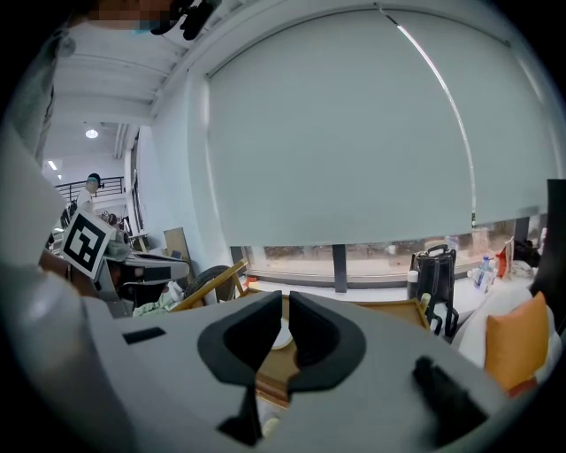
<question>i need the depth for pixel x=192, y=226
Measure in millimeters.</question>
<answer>964 millimeters from the camera.</answer>
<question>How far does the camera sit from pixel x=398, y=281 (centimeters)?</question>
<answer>It's roughly 68.0 centimeters from the lens.</answer>
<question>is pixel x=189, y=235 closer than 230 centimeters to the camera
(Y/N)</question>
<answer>Y</answer>
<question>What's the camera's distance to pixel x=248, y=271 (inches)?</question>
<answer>Close to 49.3 inches.</answer>
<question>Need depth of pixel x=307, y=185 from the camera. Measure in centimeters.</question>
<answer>Roughly 71.6 centimeters.</answer>
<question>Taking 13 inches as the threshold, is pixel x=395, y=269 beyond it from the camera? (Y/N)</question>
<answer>Y</answer>
